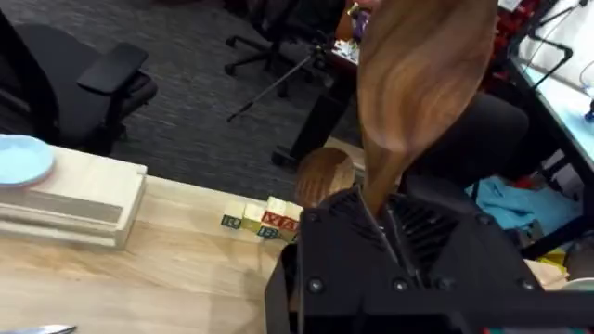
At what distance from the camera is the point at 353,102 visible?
9.112 feet

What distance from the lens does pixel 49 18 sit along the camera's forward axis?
209.0 centimetres

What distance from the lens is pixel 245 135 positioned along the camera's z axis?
201.3cm

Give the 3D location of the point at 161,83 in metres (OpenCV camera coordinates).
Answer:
(-0.809, -0.525, 2.053)

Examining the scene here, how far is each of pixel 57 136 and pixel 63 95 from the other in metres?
0.217

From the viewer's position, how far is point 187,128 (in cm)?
188.4

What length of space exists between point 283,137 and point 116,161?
166.9 cm

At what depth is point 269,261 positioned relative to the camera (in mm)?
527

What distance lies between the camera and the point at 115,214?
437 millimetres

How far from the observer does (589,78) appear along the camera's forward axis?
2.131 meters

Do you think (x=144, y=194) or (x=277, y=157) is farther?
(x=277, y=157)

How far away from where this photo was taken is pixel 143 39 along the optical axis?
2295 mm

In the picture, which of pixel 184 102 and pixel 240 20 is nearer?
pixel 184 102

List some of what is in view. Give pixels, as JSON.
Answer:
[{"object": "dark reddish-brown wooden spoon", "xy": [419, 83]}]

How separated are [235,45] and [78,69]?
1.673 meters

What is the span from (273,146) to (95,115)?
1.110 metres

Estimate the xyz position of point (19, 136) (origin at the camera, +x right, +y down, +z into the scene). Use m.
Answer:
(-0.352, -0.043, 0.433)

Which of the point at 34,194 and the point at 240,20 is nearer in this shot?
the point at 34,194
